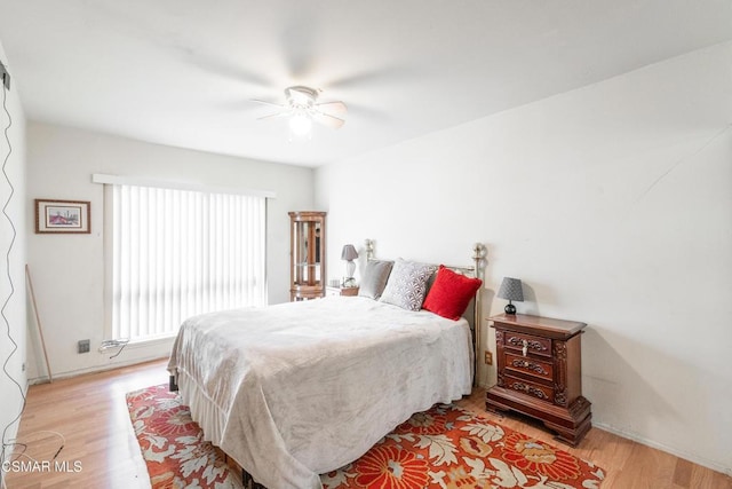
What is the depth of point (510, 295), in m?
2.65
